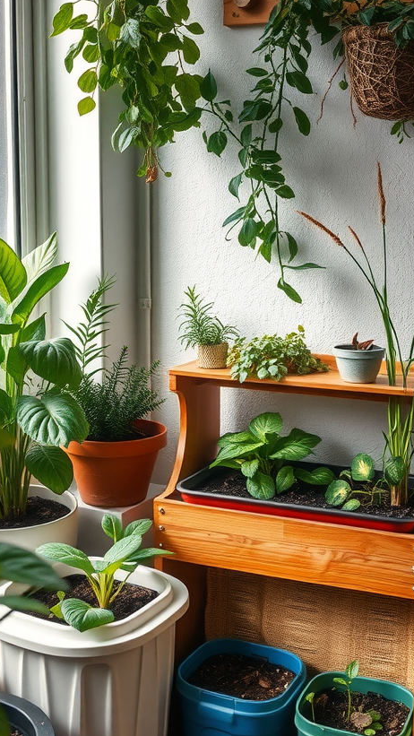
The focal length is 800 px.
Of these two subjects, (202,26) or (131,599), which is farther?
(202,26)

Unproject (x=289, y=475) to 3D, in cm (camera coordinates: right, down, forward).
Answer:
(20, 25, 190)

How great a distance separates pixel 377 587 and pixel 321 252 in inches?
32.8

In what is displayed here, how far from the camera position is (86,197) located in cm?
216

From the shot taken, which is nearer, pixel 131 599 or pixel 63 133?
pixel 131 599

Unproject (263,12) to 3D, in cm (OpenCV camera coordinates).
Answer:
(14, -88, 200)

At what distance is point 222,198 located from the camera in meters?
2.16

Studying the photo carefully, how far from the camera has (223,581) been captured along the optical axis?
2.16 meters

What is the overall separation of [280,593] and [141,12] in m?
1.49

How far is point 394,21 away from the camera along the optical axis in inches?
63.6

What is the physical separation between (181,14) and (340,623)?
156 cm

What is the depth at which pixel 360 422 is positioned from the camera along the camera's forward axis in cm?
206

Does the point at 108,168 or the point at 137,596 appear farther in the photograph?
the point at 108,168

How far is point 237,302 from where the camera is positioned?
85.6 inches

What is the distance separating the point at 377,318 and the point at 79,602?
994 millimetres

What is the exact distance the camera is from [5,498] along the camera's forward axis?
1.87m

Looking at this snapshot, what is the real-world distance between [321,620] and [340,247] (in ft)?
3.09

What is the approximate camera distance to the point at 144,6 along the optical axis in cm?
190

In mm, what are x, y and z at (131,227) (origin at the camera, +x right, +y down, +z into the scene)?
(-215, -399, 2274)

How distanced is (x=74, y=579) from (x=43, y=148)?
45.5 inches

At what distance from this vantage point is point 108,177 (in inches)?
85.0
